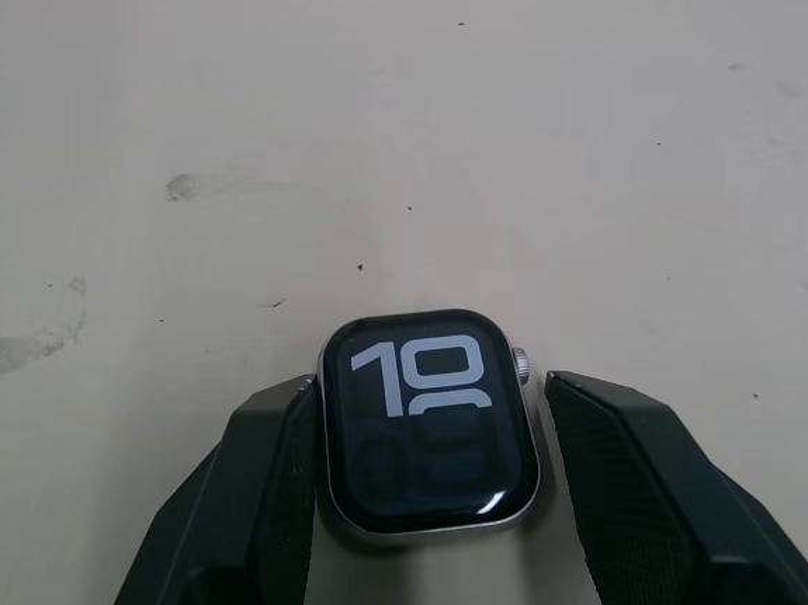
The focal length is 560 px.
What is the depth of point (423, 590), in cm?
9.3
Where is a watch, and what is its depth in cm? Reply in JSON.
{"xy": [430, 448], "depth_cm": 8.9}
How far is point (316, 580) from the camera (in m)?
0.095
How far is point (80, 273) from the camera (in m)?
0.118
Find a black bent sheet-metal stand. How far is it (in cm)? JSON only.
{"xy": [683, 518], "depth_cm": 6.1}
